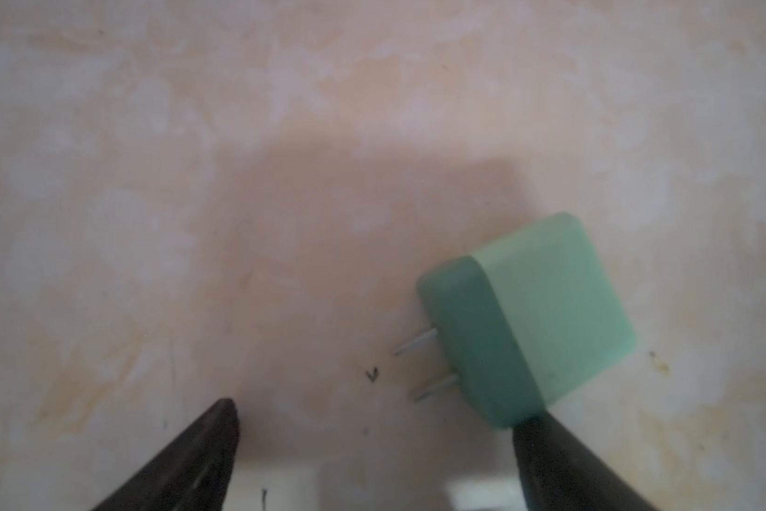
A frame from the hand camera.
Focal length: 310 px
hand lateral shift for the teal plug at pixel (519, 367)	3.6 centimeters right
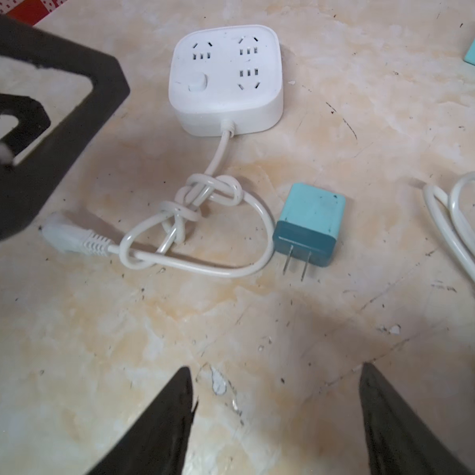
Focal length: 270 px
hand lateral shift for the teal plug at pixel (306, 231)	2.4 centimeters right
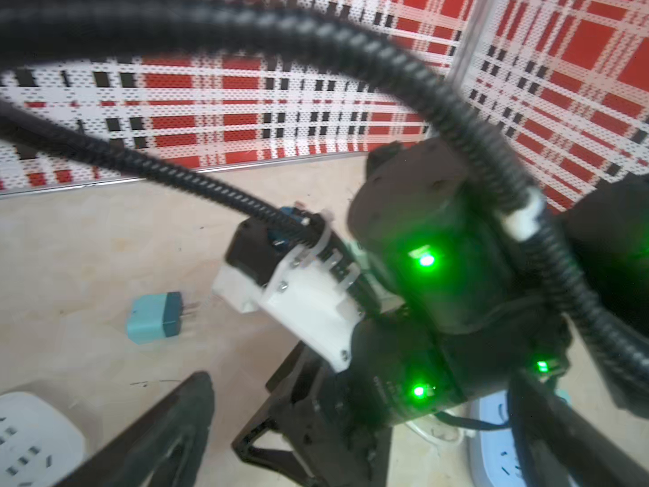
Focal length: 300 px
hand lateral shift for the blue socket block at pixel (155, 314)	21.2 centimeters left
